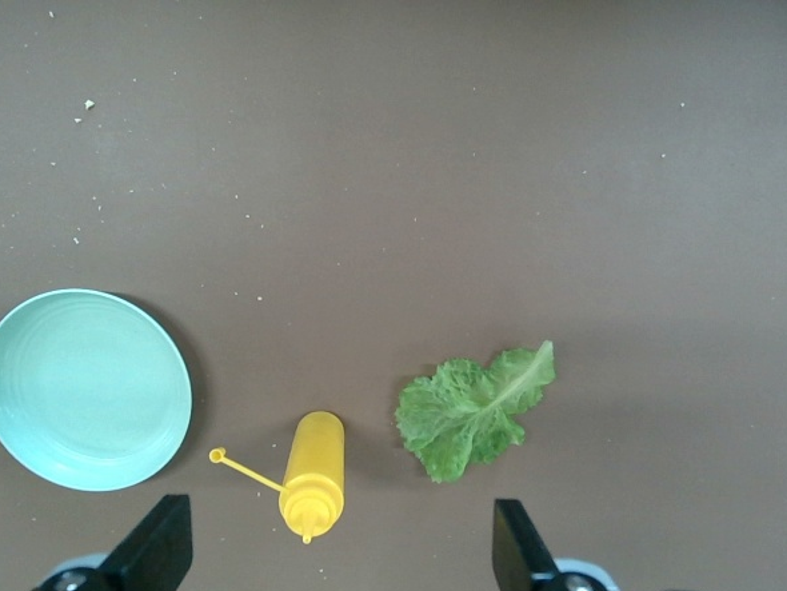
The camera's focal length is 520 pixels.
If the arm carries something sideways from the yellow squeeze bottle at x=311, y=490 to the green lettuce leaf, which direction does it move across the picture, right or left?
Right
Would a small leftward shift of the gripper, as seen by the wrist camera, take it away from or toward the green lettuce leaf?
Away from
